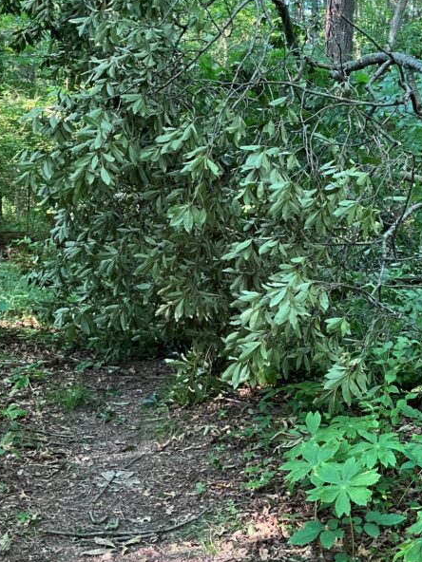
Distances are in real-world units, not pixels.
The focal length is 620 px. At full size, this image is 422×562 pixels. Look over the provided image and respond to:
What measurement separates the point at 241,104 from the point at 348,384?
206 cm

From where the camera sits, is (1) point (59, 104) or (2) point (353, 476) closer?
(2) point (353, 476)

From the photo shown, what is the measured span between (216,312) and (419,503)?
5.81 ft

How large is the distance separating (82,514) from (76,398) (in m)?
1.24

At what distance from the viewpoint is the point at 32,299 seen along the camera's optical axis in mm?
5854

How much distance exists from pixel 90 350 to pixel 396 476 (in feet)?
10.3

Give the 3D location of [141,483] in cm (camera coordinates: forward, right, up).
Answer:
(359, -39, -115)

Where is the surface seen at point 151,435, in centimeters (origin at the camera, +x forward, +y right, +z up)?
(410, -38, -100)

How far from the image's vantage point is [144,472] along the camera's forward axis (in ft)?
12.1

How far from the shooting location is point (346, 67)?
448 cm

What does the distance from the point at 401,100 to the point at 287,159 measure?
3.25 ft

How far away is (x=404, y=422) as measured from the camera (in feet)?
11.1

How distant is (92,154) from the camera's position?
365 centimetres

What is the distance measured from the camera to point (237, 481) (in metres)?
3.44

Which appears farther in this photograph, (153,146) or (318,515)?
(153,146)

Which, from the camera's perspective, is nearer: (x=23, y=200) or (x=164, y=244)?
(x=164, y=244)

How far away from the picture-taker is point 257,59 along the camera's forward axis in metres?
4.47

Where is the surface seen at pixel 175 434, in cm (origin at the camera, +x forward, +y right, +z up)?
(406, -23, -98)

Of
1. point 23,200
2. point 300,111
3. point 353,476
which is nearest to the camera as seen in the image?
point 353,476

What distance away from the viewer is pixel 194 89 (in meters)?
4.29

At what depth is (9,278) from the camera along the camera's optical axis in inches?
262

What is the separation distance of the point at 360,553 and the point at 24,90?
33.4ft

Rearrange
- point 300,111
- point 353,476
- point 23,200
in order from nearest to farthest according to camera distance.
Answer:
point 353,476
point 300,111
point 23,200
